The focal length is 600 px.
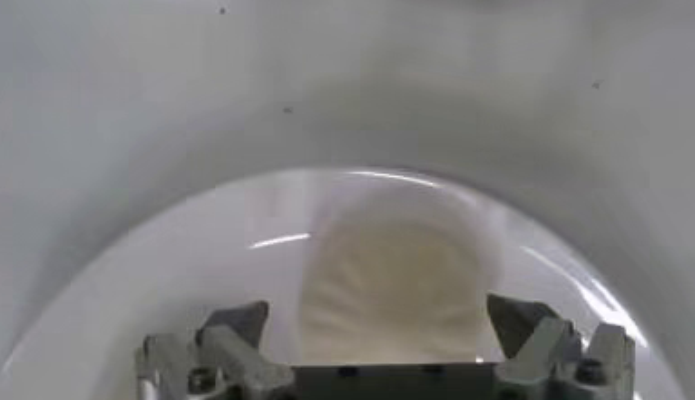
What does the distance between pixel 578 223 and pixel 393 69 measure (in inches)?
4.60

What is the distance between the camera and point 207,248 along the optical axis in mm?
263

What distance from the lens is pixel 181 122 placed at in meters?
0.291

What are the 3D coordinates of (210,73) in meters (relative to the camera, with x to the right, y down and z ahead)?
(-0.067, -0.062, 0.294)

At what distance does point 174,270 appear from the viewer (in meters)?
0.262

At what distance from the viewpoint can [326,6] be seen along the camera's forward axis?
0.975ft

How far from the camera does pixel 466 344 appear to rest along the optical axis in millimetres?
261

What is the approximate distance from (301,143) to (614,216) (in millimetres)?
156

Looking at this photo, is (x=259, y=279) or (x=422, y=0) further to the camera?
(x=422, y=0)

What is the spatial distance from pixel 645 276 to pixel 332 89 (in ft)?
0.577

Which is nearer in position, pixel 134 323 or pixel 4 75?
pixel 134 323

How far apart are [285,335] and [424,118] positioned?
4.80 inches

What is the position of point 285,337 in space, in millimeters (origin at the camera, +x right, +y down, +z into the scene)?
(-28, 62, 270)

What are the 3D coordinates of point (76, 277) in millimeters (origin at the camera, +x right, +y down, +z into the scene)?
(-114, 33, 255)

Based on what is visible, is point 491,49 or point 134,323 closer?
point 134,323

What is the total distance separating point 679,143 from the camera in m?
0.290

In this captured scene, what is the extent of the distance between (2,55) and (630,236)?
1.049 feet

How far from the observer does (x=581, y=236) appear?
284mm

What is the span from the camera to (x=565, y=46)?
295mm

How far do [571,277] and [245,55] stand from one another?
186 millimetres

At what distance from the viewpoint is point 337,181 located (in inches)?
10.31
